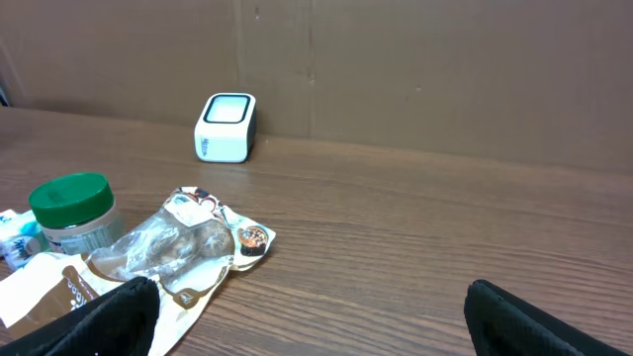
the packet near <196, 241> left-right offset relative to the gripper: Left by 120 millimetres.
the round green lid horizontal side vs hand: Left.
the packet near <196, 241> ahead of fingertips along the approach axis: 194 millimetres.
